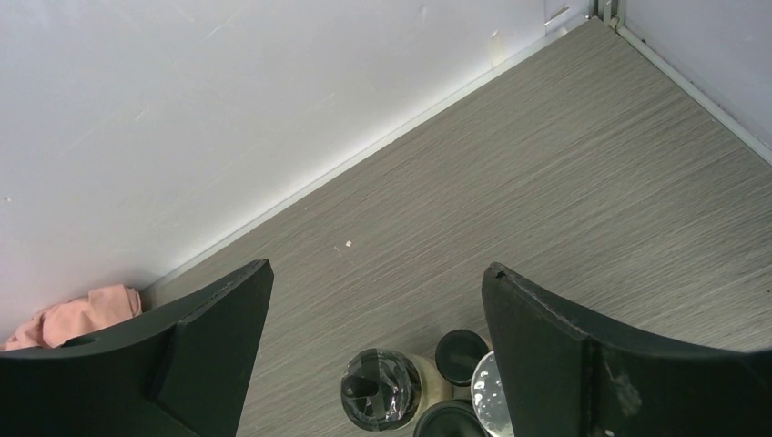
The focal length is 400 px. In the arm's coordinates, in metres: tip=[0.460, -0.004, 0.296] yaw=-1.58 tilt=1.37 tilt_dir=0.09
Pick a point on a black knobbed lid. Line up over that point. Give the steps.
Black knobbed lid: at (379, 382)
Where the gripper would land: (508, 362)
Error right in the image ≈ -0.081 m
Error up in the image ≈ -0.023 m
Image right, in the arm's axes = (cos(yaw), sin(yaw)) = (cos(-1.58), sin(-1.58)) = (-0.009, -1.000)
Image up, in the arm's axes = (-sin(yaw), cos(yaw)) = (1.000, -0.009)
Move = error right × image right + error up × image up = -0.081 × (-0.009, -1.000) + (-0.023) × (1.000, -0.009) = (-0.022, 0.081) m
New position = tip + move = (0.460, -0.004) + (-0.022, 0.081) = (0.438, 0.077) m
Length of the move = √((-0.022)² + 0.081²) = 0.084 m
Lined up before moving (within 0.02 m)? 0.084 ≥ 0.02, so no
